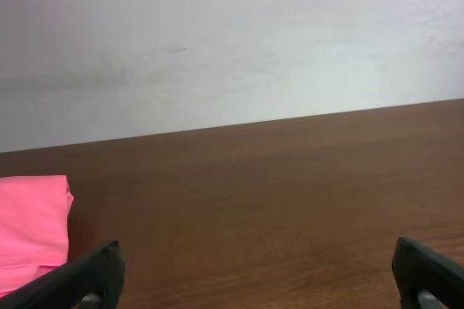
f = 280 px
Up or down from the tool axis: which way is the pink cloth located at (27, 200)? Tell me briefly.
Move down.
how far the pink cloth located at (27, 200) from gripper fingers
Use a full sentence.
From the end effector fingertips to the pink cloth located at (27, 200) it is 13.9 in.
